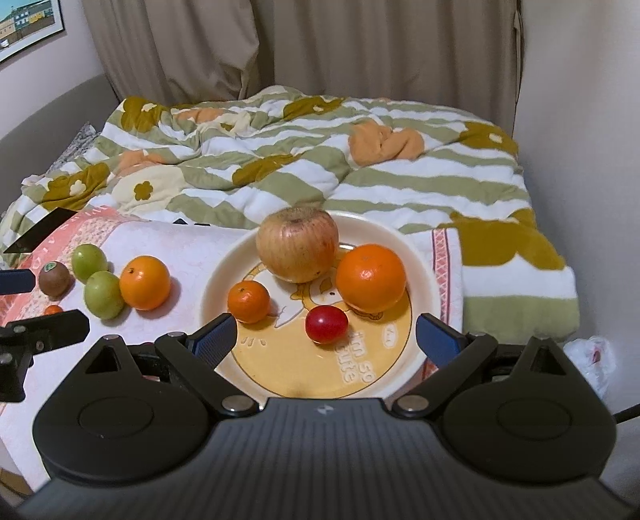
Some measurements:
<question>Taking the green apple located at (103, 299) as the fixed target, in which direction, right or left, must the cream plate located at (274, 360) travel within the frame?</question>
<answer>Left</answer>
<question>Does the red tomato-like fruit located at (325, 324) exceed the width that fits between gripper fingers opened to 7 centimeters? Answer yes or no.</question>
<answer>No</answer>
<question>Moving the green apple horizontally to reach the red tomato-like fruit located at (325, 324): right or left?</question>
<answer>Right</answer>
